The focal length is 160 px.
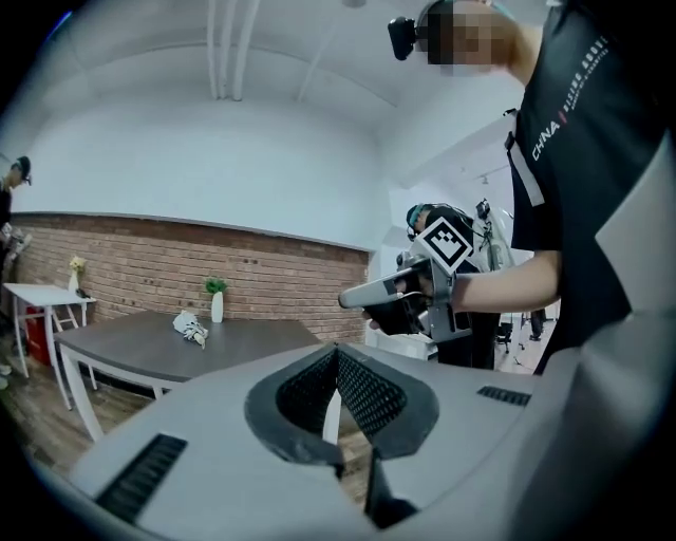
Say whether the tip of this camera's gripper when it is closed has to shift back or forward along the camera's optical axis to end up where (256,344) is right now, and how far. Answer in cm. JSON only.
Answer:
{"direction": "forward", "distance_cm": 54.9}

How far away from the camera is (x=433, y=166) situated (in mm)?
1236

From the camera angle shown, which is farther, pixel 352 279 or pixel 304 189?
pixel 352 279

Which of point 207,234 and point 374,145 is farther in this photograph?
point 374,145

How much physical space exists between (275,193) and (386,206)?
102.3 centimetres

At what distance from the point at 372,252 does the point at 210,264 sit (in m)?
1.443

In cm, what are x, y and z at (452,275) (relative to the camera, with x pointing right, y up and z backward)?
(14.3, -0.9, -17.4)

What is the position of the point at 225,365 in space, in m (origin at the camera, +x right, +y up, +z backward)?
(-0.384, -0.334, -0.430)

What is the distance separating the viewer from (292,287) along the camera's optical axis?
50.78 inches

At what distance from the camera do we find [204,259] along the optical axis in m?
0.991

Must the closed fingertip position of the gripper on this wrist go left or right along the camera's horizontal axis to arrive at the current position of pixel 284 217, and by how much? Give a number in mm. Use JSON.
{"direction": "left", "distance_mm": 420}

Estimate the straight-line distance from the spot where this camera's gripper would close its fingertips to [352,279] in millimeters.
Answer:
1466

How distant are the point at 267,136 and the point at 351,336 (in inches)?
81.61

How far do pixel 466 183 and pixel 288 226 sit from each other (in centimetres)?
337.7

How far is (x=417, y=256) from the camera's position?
200 millimetres

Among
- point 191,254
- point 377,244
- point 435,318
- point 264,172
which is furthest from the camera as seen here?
point 377,244

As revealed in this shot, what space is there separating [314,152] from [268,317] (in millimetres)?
1571

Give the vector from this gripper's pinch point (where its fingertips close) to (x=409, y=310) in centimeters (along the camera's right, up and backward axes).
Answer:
(9.9, -1.0, -11.2)

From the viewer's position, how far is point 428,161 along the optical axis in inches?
46.52

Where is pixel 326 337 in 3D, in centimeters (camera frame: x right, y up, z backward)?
(-9.7, -63.7, -137.9)

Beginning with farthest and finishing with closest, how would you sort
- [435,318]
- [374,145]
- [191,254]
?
[374,145] > [191,254] > [435,318]

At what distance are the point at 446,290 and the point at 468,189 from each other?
3.840 meters

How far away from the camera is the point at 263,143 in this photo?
3.735 feet

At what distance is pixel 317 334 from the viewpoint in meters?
1.340

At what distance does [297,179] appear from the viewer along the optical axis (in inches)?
49.51

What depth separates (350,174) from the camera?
1.531m

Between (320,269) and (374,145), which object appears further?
(374,145)
